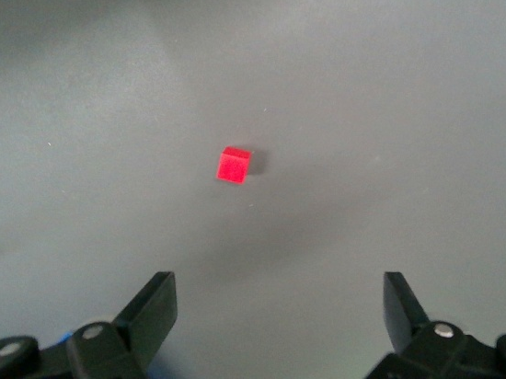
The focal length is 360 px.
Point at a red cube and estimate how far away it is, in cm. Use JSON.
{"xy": [233, 166], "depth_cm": 46.4}
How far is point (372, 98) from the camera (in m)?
0.475
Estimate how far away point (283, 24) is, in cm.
45.0
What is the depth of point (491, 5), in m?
0.444
